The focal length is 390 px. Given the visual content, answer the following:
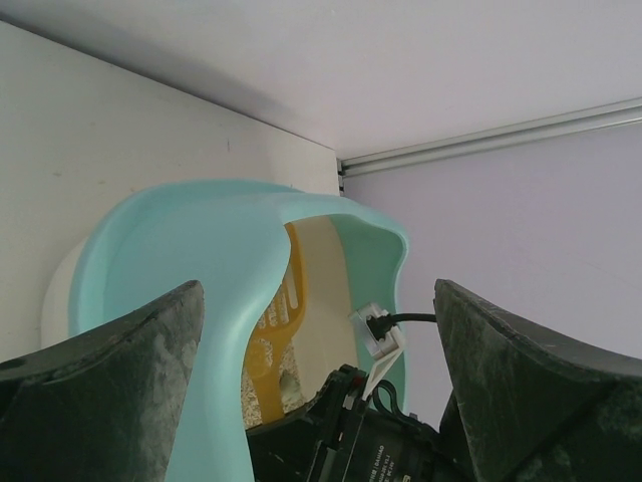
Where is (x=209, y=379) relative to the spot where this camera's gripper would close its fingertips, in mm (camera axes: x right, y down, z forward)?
(-50, 44, 27)

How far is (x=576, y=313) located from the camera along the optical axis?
60.7cm

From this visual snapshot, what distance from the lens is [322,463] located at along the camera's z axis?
0.277 meters

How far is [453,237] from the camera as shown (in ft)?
2.270

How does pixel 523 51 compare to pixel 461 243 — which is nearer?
pixel 523 51

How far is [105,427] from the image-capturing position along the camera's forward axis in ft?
0.271

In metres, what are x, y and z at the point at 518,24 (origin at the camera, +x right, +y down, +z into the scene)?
(0.165, -0.184, 0.328)

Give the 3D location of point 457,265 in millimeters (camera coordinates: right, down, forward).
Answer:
(237, 42, 690)

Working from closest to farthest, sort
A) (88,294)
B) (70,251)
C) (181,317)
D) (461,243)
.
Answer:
(181,317) → (88,294) → (70,251) → (461,243)

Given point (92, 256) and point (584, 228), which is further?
point (584, 228)

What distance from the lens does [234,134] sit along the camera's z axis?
1.454ft

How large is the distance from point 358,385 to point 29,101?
0.988 ft

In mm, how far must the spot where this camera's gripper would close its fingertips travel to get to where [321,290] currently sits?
329

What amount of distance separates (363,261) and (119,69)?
0.954ft

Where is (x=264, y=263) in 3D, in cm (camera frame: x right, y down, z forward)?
(-2.8, 1.0, 18.4)

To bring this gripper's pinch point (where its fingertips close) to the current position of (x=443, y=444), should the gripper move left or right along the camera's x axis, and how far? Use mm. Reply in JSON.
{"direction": "right", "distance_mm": 84}

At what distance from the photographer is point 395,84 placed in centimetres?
43.2

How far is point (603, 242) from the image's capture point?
58.9 cm

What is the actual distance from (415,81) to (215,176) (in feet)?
0.790

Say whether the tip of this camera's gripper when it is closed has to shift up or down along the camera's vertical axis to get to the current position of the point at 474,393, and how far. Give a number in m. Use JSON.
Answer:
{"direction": "down", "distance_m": 0.025}

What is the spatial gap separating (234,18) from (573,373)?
307mm

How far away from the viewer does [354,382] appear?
0.290m

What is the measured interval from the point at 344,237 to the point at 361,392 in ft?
0.627

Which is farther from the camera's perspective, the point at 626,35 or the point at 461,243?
the point at 461,243

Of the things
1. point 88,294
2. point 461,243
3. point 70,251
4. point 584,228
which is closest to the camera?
point 88,294

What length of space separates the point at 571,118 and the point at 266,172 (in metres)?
0.470

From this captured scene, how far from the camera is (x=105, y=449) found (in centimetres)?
8.2
